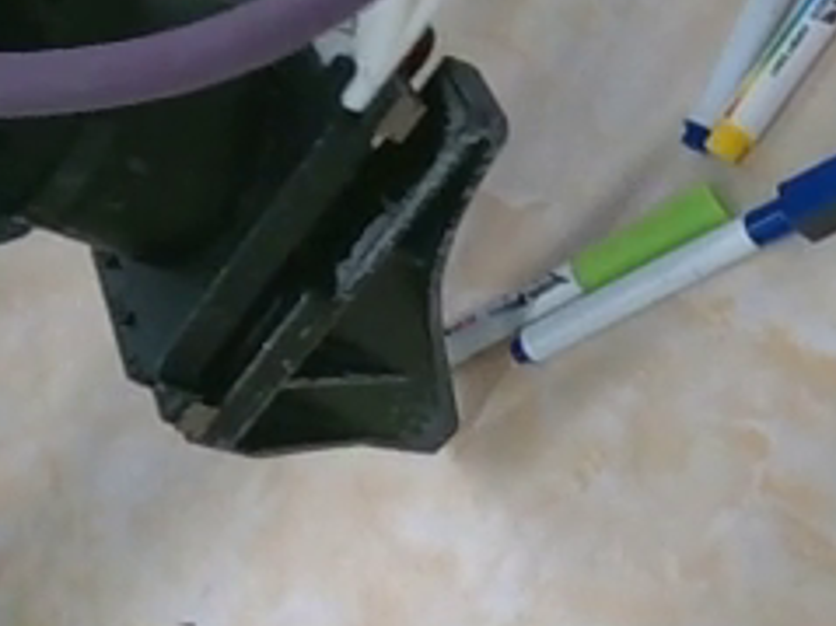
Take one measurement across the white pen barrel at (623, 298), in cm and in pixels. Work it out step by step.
Real size ≈ 6.6 cm
Edge pixels: (519, 351), (747, 235)
Size in pixels = √((747 − 519)² + (351 − 235)²) = 256 px
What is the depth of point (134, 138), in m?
0.26
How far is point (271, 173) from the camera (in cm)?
27.0
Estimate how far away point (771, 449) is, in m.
0.31
